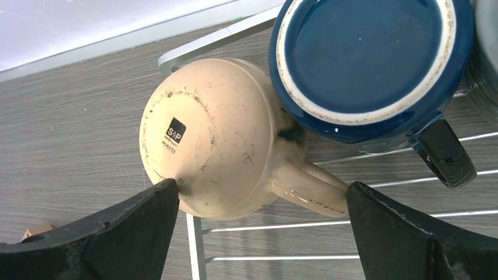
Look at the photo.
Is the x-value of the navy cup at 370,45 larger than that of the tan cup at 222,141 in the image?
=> yes
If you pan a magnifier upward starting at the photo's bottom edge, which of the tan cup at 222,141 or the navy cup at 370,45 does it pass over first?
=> the tan cup
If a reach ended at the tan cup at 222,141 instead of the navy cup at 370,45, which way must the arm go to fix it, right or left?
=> right
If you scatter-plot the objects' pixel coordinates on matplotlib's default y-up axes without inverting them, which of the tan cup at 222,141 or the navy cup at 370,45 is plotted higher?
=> the tan cup
